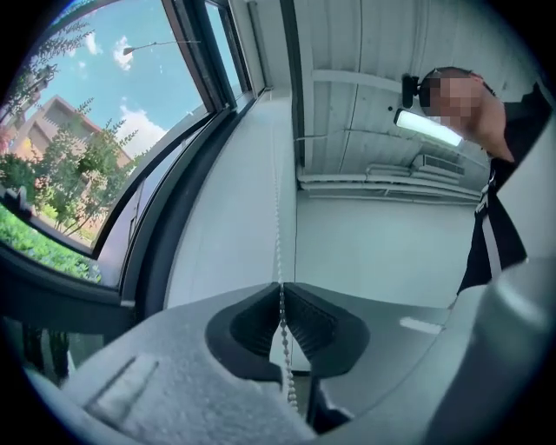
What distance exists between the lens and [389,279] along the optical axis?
1369 millimetres

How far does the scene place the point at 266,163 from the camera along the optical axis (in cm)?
32.4

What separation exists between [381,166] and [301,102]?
1.457 meters

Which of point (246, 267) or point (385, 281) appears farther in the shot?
point (385, 281)

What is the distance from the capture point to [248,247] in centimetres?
22.3

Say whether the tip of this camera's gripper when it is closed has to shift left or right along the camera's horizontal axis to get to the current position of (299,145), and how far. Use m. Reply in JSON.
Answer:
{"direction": "right", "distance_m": 0.260}

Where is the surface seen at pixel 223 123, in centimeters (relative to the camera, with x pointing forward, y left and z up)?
(43.1, 21.9, 38.2)

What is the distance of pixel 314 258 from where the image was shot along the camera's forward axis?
1664 millimetres

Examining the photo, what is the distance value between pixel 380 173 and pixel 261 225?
81.31 inches

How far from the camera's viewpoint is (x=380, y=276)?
1.411m

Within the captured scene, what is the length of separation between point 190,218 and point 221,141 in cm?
29.8

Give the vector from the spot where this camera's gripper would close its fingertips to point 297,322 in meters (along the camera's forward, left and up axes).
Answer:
(-0.024, -0.006, -0.026)

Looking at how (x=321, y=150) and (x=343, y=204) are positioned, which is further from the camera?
(x=343, y=204)

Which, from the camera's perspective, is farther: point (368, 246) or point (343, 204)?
point (343, 204)

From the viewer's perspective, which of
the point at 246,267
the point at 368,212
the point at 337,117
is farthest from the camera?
the point at 368,212

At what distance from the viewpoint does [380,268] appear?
145.0 cm

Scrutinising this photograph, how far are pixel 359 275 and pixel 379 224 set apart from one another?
82.7 centimetres

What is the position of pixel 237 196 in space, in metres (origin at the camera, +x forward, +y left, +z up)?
(0.285, 0.092, 0.052)

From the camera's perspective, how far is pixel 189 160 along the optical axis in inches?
12.25

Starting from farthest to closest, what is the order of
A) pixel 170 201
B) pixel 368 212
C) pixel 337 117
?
pixel 368 212 > pixel 337 117 > pixel 170 201

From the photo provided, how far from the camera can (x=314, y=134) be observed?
4.165 ft

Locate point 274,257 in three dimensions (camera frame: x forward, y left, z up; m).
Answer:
(0.207, 0.008, -0.061)

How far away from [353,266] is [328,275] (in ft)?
1.161

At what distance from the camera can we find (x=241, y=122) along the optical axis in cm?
51.1

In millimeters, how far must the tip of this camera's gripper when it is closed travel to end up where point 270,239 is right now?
117

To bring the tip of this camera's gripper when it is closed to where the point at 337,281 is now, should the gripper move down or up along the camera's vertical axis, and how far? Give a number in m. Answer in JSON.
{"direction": "down", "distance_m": 0.727}

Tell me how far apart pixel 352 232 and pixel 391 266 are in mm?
747
